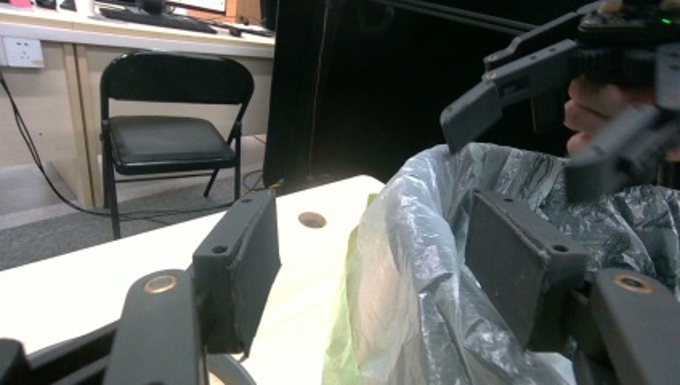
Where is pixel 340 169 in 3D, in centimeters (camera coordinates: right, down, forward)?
(-0.1, -11.9, 179.9)

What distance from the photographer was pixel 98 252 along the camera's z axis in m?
0.432

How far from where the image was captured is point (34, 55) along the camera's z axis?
1.082 m

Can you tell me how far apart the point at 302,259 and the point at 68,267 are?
28.3cm

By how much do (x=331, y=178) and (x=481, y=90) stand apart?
1.667m

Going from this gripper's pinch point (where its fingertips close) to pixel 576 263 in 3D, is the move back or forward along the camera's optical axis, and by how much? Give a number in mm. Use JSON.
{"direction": "back", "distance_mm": 48}

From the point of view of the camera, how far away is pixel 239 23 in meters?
2.041

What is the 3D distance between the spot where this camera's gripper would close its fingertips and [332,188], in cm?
61.1

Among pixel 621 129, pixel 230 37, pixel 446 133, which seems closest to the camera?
pixel 621 129

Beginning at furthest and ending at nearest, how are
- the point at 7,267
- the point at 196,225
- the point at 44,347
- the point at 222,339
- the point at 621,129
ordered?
the point at 7,267 > the point at 196,225 > the point at 44,347 > the point at 621,129 > the point at 222,339

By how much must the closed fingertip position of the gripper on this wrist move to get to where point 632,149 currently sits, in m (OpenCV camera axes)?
(0.102, -0.024, 0.019)

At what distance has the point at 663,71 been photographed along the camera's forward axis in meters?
0.150

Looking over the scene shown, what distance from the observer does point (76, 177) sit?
1.418 m

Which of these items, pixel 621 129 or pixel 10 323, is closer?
pixel 621 129

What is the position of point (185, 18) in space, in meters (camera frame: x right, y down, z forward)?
(-0.746, -0.834, 1.655)

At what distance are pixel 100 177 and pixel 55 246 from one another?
31.5 cm

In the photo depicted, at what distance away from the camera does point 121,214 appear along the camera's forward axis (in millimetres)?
1478

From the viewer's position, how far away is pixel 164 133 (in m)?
1.290

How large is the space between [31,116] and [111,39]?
372 millimetres

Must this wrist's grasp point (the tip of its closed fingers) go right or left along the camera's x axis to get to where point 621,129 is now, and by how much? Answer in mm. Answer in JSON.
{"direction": "right", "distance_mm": 98}

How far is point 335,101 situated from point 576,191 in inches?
64.72

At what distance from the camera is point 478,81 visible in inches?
49.21

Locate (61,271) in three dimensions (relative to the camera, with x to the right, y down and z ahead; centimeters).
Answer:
(-32.0, 9.1, 39.5)

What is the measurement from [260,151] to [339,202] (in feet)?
5.123

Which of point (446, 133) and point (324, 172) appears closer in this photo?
point (446, 133)

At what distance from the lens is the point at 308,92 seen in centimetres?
160.6

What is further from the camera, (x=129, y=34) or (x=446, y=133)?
(x=129, y=34)
